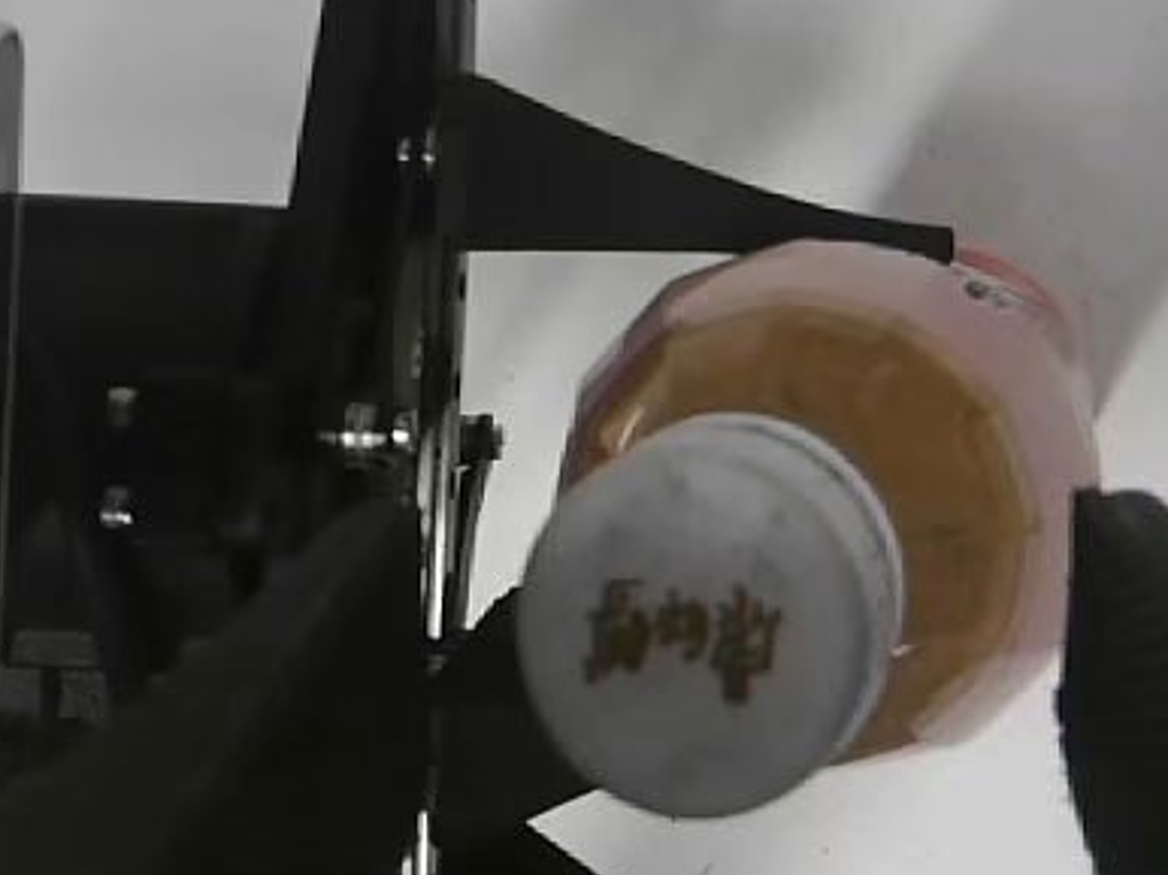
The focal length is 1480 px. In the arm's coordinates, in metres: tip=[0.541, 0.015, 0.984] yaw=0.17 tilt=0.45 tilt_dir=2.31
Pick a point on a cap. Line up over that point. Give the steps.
Cap: pixel (712, 655)
Spot straight below the gripper: (749, 610)
Error right in the picture ≈ -0.001 m
Error up in the picture ≈ -0.003 m
Picture right, in the arm's axes = (cos(yaw), sin(yaw)) = (cos(0.17), sin(0.17)) = (0.986, 0.169)
Picture up, in the arm's axes = (-sin(yaw), cos(yaw)) = (-0.169, 0.986)
Move = error right × picture right + error up × picture up = -0.001 × (0.986, 0.169) + (-0.003) × (-0.169, 0.986) = (0.000, -0.003) m
Goal = tip + move = (0.541, 0.015) + (0.000, -0.003) = (0.541, 0.012) m
Distance to move = √(0.000² + (-0.003)²) = 0.003 m
Already lined up (within 0.02 m)? 0.003 < 0.02, so yes
